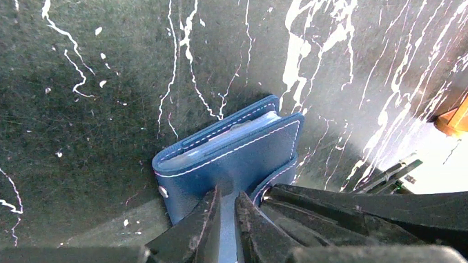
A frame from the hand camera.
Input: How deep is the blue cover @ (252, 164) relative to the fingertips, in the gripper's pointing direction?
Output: 1.3 cm
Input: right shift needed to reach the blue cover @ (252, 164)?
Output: Yes
